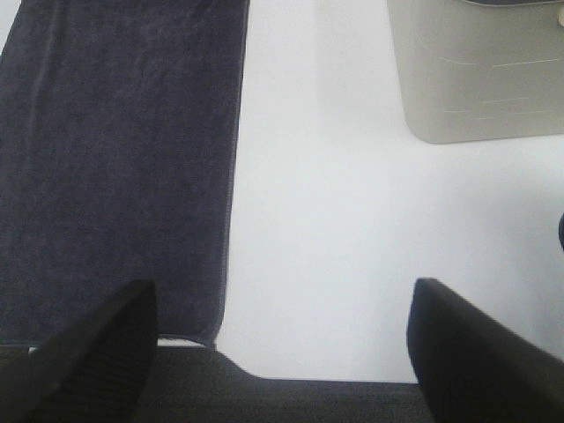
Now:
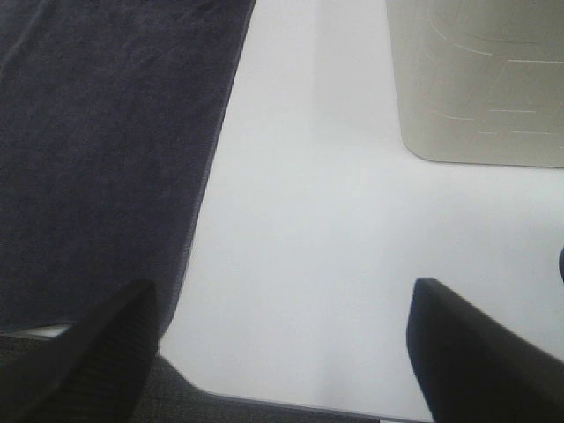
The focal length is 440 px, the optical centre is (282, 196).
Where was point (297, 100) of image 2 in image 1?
[303, 96]
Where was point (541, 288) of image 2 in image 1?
[540, 257]
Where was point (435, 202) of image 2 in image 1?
[441, 185]
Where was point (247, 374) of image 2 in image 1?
[290, 360]
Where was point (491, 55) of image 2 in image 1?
[476, 64]
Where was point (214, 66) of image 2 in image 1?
[222, 71]
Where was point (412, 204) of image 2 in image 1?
[420, 190]
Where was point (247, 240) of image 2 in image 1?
[275, 243]
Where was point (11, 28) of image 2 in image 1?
[31, 60]
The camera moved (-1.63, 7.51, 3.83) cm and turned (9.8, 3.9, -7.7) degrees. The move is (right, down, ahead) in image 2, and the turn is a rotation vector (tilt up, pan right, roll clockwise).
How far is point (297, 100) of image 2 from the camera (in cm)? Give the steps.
Match in image 1: (303, 96)
Lens distortion: small
Without the rotation = (303, 96) rotated by (-9.8, -3.9, 7.7) degrees = (281, 174)
Disparity in y = 174 - 100 = 74 px
Pixels from centre = 174 - 196 = -22 px
Depth = (focal length * move down - pixels from centre * move ahead) / disparity = (440 * 7.51 - (-22) * 3.83) / 74 = (3304.4 - (-84.26)) / 74 = 3388.66 / 74 = 45.8 cm
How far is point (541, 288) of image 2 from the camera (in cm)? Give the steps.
Match in image 1: (540, 257)
Lens distortion: small
Without the rotation = (540, 257) rotated by (-9.8, -3.9, 7.7) degrees = (496, 365)
Disparity in y = 365 - 288 = 77 px
Pixels from centre = 365 - 196 = 169 px
Depth = (focal length * move down - pixels from centre * move ahead) / disparity = (440 * 7.51 - 169 * 3.83) / 77 = (3304.4 - 647.27) / 77 = 2657.13 / 77 = 34.5 cm
